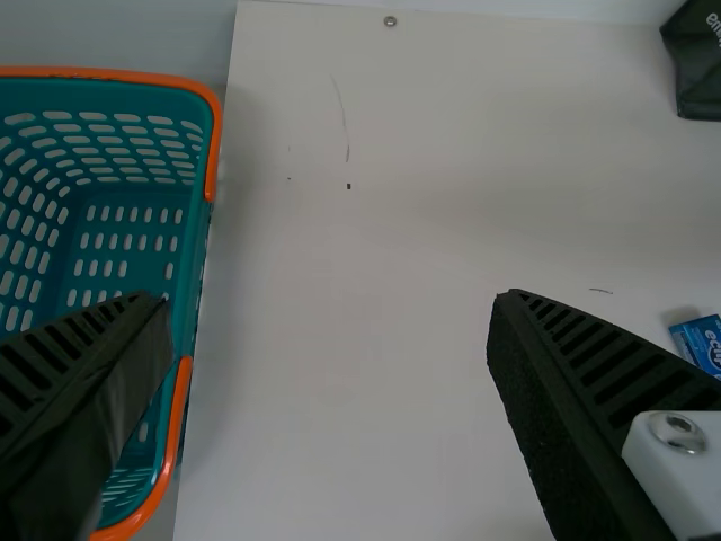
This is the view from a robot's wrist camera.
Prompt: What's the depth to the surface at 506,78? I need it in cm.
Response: 47.6 centimetres or so.

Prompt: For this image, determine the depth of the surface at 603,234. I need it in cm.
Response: I'd estimate 42.5 centimetres.

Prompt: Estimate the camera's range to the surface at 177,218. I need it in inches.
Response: Roughly 22.0 inches.

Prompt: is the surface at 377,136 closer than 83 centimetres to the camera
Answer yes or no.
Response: Yes.

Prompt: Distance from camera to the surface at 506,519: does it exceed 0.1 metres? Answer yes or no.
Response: Yes.

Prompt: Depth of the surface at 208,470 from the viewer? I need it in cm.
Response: It's 34.6 centimetres away.

